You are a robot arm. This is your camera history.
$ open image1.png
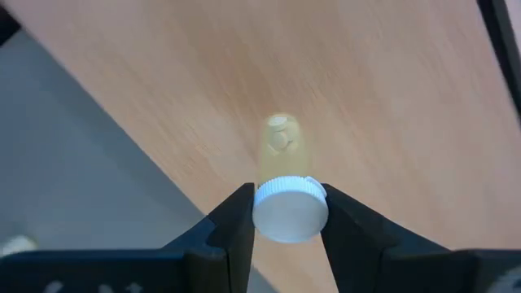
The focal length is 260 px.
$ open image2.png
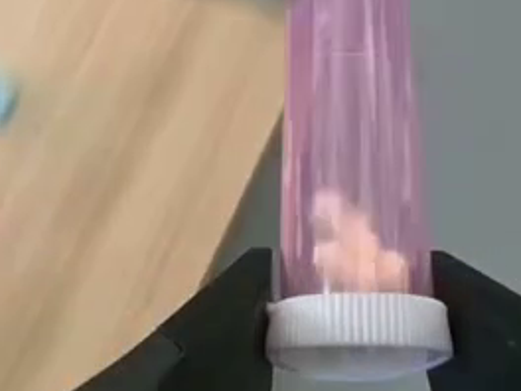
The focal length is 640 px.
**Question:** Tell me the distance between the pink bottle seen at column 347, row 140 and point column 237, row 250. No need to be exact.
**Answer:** 254 mm

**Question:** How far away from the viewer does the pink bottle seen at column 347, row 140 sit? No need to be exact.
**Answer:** 97 mm

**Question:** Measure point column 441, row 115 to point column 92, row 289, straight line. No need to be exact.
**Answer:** 205 mm

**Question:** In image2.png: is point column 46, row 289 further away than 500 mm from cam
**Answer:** nope

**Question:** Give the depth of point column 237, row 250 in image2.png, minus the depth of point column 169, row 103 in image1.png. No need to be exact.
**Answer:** 192 mm

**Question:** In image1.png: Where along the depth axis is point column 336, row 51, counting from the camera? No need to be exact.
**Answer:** 141 mm

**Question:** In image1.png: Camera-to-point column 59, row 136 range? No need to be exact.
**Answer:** 214 mm

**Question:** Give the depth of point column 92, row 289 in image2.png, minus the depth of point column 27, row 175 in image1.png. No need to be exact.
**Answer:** 78 mm

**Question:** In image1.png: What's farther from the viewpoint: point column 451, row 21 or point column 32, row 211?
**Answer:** point column 32, row 211

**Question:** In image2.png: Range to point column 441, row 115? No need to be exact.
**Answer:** 351 mm

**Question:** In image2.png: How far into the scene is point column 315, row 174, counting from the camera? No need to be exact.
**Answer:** 97 mm

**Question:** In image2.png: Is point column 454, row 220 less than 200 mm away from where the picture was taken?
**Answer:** nope

